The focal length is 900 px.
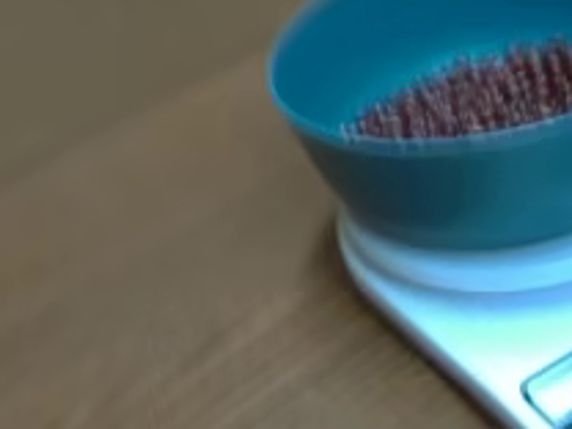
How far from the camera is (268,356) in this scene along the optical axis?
386mm

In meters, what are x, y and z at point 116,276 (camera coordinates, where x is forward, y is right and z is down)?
(0.466, -0.090, 0.033)

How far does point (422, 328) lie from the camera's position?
34.6 cm

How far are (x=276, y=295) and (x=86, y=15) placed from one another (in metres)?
0.264

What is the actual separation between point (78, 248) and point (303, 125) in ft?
0.727

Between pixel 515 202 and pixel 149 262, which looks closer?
pixel 515 202

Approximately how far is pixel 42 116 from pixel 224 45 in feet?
0.446

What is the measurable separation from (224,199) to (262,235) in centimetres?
4.7

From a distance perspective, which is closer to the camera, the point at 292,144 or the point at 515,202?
the point at 515,202

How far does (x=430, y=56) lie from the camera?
0.429m

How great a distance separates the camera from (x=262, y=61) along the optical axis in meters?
0.617

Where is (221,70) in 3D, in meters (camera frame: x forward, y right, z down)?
(0.628, -0.047, -0.100)

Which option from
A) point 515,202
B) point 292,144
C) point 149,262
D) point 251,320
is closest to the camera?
point 515,202

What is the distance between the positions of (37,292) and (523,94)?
0.264 meters

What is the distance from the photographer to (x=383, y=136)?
0.388m

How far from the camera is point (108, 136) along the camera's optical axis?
600mm

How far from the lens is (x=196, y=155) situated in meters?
0.544

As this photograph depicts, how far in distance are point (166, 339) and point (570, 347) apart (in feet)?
0.588

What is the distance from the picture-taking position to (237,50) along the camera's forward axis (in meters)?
0.635

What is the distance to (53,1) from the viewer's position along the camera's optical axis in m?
0.565

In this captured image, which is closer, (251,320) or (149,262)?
(251,320)

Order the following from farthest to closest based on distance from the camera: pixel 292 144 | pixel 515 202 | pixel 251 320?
pixel 292 144, pixel 251 320, pixel 515 202

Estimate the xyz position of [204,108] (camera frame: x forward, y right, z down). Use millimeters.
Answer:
(587, -55, -69)
